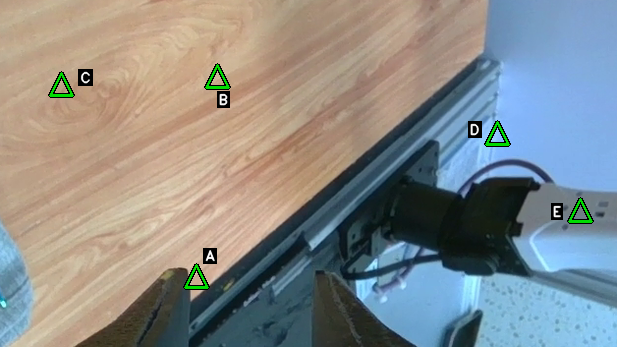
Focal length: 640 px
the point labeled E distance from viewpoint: 53.7 centimetres.
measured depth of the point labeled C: 29.9 centimetres.
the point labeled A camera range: 42.5 centimetres.
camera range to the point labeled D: 90.1 centimetres.
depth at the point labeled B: 39.5 centimetres.
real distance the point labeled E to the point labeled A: 31.9 centimetres.
